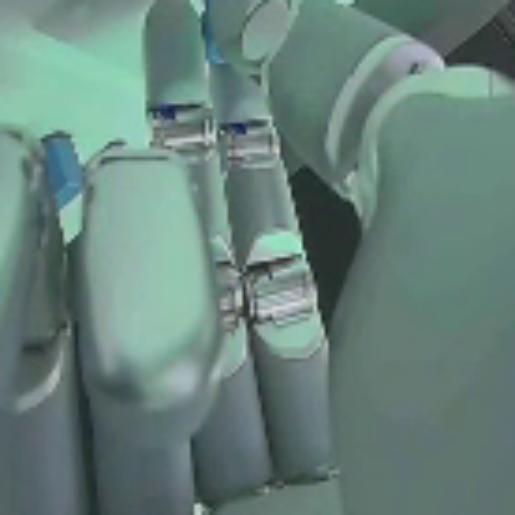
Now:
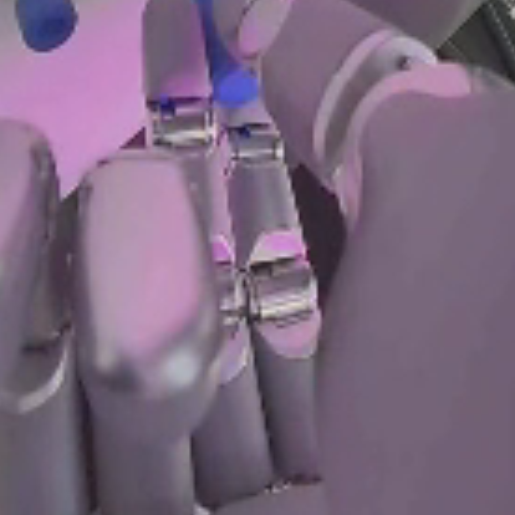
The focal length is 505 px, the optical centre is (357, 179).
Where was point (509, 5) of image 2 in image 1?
out of view
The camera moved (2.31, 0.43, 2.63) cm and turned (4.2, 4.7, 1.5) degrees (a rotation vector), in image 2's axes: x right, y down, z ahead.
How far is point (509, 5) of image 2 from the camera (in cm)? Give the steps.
Match in image 1: out of view, so can't triangulate
Depth by eye ~ 65.0 cm
